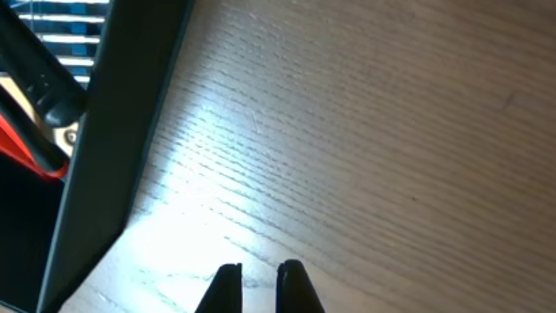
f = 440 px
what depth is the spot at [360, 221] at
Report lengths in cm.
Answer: 24.4 cm
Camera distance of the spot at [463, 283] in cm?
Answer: 25.0 cm
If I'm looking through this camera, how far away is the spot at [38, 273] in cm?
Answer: 21.2 cm
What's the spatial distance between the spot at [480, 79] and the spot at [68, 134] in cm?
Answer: 20.6 cm
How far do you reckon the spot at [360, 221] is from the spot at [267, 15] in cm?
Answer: 11.9 cm
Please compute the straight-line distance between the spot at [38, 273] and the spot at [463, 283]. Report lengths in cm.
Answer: 22.3 cm
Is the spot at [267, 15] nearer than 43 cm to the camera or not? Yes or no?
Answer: yes
